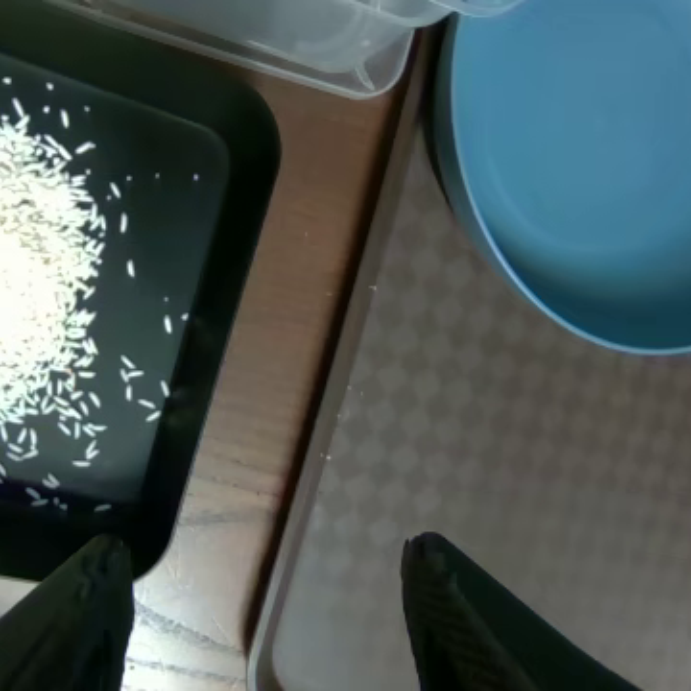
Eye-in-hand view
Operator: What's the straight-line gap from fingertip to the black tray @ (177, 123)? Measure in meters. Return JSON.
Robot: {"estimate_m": 0.192}
